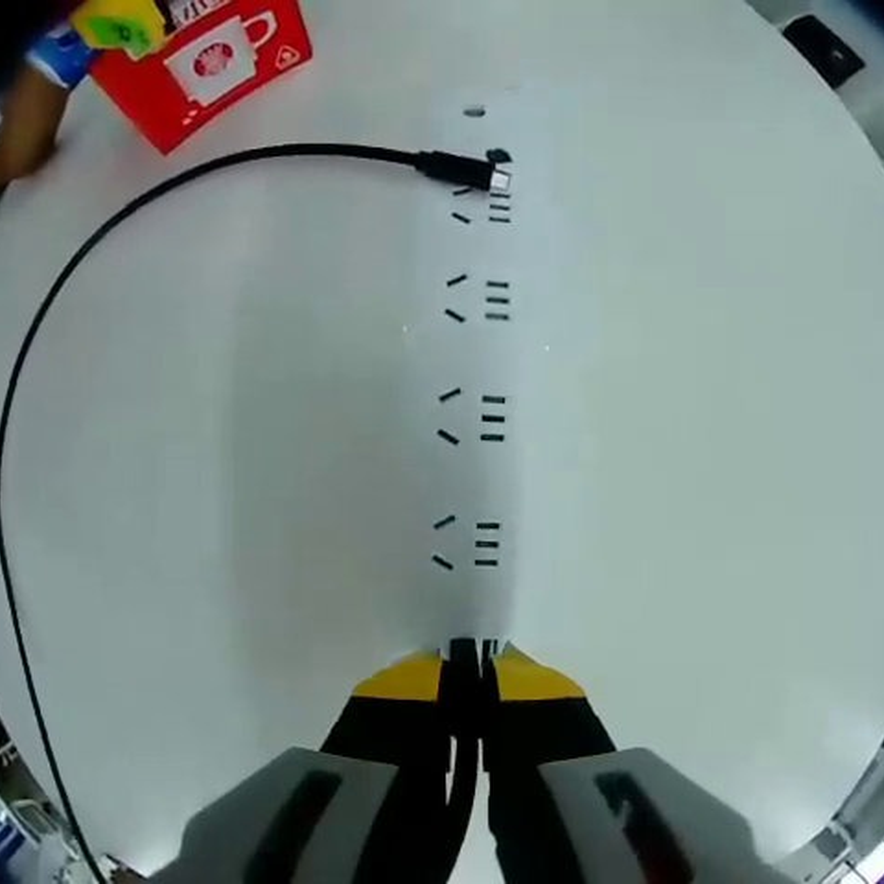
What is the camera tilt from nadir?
2 deg.
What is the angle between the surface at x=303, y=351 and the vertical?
90 deg.
